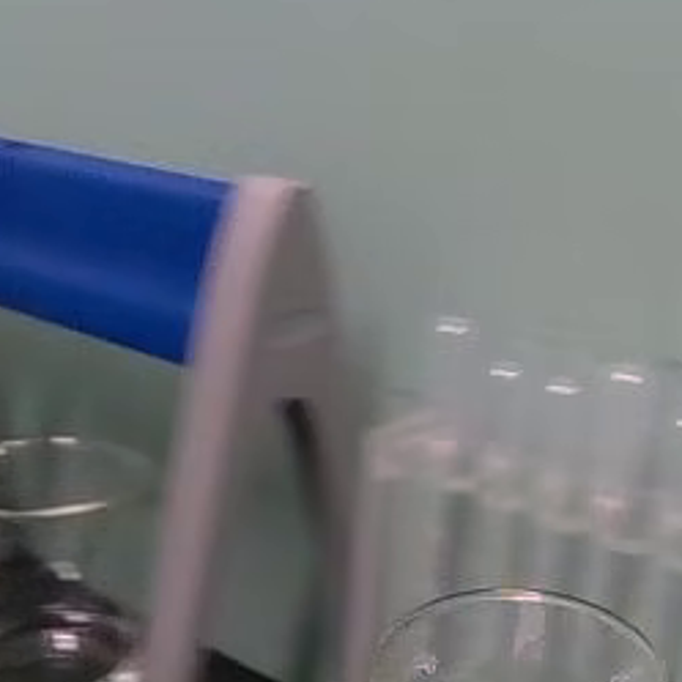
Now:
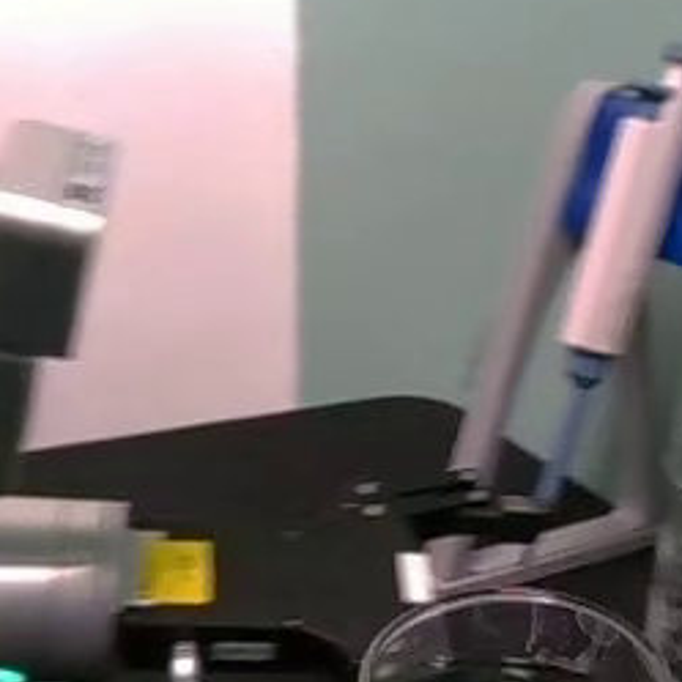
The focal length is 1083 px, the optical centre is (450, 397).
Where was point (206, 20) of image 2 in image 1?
out of view
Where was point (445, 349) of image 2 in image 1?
out of view
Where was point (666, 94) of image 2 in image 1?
out of view
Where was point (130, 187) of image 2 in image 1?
out of view
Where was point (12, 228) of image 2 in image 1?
out of view
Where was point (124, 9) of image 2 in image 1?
out of view
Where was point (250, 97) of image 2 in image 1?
out of view
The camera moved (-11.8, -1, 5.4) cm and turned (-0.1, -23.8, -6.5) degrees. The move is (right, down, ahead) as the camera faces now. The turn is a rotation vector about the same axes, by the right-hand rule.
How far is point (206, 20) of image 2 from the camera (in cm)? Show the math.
In image 1: out of view, so can't triangulate
Depth ≈ 98.4 cm
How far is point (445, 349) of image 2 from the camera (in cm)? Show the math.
In image 1: out of view, so can't triangulate
Depth ≈ 88.0 cm
